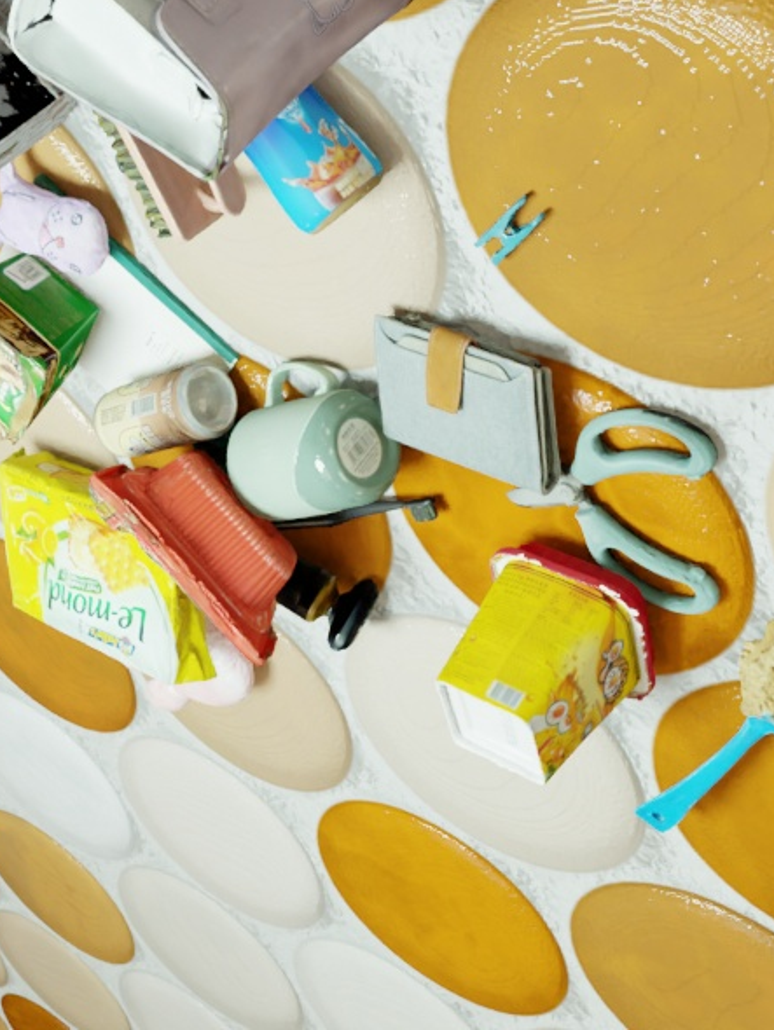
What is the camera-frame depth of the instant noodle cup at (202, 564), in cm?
120.0
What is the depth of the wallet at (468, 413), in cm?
103.7
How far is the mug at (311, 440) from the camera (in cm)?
114.0
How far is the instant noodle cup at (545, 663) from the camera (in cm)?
107.2
